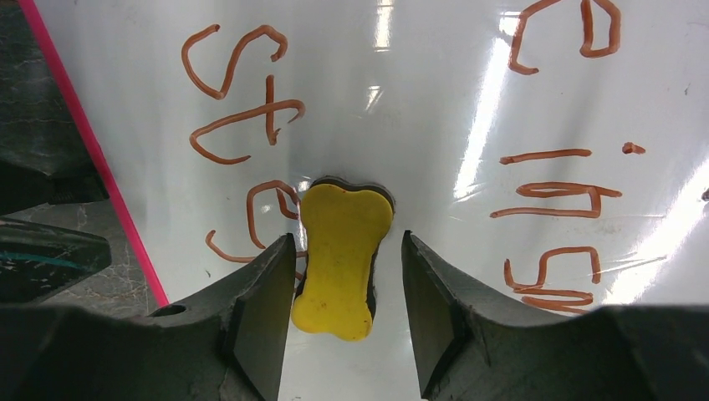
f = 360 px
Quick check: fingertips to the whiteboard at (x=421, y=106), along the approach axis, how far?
Close to 3.8cm.
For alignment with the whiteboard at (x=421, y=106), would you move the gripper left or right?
Looks like right.
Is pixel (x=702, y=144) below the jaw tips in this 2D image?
No.
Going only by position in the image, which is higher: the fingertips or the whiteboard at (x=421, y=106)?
The whiteboard at (x=421, y=106) is higher in the image.
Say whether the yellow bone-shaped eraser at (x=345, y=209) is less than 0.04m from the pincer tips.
Yes.
